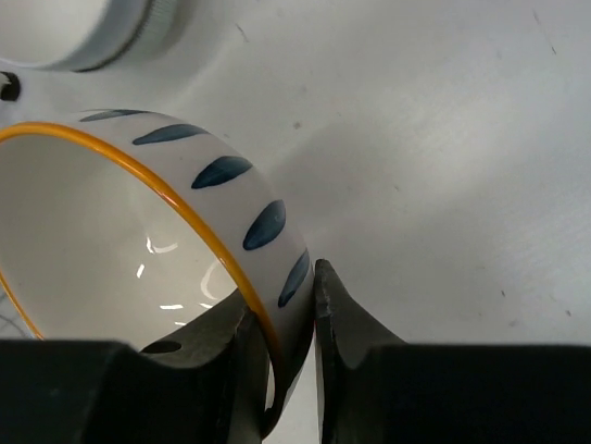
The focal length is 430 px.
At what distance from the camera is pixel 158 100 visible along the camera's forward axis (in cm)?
30.5

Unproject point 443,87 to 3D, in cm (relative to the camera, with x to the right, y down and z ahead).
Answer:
(8.2, -7.4, 23.1)

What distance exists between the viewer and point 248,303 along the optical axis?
0.10 metres

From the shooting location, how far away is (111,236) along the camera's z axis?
16.5cm

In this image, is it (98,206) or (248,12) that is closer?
(98,206)

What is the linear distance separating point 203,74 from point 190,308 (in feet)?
0.58

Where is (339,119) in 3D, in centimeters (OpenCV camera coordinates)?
(2.7, -6.2, 25.7)

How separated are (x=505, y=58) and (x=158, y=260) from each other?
19.9 cm

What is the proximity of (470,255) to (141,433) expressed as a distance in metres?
0.23

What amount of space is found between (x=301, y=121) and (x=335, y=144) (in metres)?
0.03

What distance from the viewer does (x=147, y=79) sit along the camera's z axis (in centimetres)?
30.6

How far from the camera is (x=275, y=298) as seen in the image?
0.338ft

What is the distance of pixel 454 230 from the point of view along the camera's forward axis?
241 mm

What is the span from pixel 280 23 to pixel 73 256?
0.601 ft

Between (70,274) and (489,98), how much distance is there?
0.710 feet

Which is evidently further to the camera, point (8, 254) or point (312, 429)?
point (312, 429)

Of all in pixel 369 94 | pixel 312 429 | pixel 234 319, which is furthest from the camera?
pixel 312 429

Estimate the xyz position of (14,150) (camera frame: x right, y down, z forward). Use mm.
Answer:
(-80, -20, 124)

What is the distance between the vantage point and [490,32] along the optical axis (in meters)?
0.22

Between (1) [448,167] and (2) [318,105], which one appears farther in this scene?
(2) [318,105]

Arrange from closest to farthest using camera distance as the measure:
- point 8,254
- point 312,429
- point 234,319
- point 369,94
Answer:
point 234,319, point 8,254, point 369,94, point 312,429

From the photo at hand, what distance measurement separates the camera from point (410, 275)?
0.26 metres

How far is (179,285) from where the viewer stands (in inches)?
6.84
